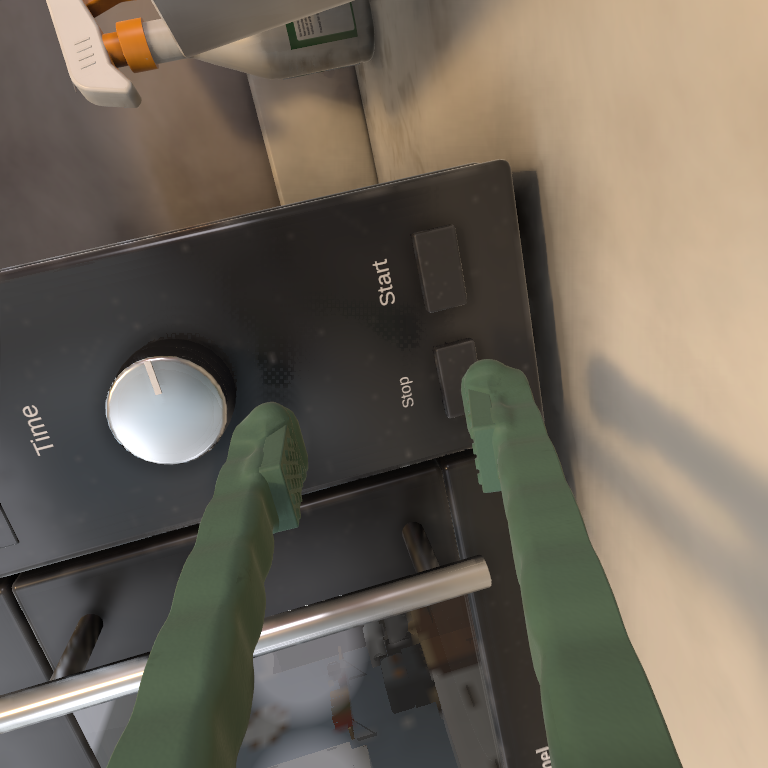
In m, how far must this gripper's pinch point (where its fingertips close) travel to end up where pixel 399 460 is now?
0.066

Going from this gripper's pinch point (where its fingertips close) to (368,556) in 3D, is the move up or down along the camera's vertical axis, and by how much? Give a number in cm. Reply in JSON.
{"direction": "down", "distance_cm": 6.3}

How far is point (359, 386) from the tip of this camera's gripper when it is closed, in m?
0.053

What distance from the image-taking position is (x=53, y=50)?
1.665ft

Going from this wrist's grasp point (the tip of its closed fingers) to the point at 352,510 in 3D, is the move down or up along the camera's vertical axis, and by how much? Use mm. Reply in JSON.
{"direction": "down", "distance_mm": 41}

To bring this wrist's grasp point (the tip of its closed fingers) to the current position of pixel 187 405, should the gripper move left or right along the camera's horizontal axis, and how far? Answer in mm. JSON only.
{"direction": "left", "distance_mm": 66}

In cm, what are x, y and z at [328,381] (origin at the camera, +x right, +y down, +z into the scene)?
(-2.1, -0.1, 22.1)

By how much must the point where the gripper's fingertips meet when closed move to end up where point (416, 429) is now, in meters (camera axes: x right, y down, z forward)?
(0.014, 0.007, 0.060)

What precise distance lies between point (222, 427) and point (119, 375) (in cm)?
3.7

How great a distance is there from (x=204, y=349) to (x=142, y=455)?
42mm

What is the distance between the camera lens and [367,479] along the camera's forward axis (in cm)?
24.3

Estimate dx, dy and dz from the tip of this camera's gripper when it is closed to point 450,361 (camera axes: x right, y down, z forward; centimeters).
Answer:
(2.6, -2.0, 5.0)

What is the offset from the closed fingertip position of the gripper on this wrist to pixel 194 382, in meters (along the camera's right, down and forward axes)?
(-0.063, -0.012, 0.017)

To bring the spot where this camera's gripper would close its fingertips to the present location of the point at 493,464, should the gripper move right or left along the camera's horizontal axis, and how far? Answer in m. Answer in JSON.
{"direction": "right", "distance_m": 0.026}

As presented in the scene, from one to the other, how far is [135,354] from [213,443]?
40mm

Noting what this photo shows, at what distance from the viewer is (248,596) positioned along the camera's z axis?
10.2cm

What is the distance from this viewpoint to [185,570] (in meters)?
0.105

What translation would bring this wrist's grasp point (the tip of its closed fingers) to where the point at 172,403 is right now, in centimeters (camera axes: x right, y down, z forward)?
(-7.0, -0.5, 1.8)

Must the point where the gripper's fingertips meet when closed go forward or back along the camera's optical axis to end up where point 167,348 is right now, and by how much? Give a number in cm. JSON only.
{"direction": "forward", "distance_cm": 2.1}

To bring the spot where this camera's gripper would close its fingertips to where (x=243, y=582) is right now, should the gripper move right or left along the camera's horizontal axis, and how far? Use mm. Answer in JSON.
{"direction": "left", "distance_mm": 25}
